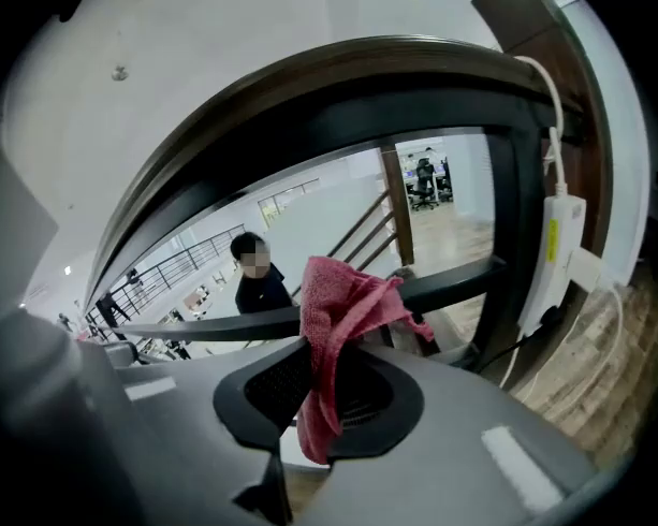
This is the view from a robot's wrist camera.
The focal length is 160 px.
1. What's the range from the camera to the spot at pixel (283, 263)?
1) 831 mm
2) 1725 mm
2) 1725 mm
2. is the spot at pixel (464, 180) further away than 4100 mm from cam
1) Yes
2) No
2) No
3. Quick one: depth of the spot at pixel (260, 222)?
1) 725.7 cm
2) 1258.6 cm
1) 725.7 cm
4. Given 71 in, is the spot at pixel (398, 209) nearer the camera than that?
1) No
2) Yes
2) Yes
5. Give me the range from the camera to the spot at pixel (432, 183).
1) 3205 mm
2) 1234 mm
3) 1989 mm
1) 3205 mm
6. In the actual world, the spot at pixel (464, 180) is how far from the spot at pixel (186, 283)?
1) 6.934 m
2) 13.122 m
1) 6.934 m
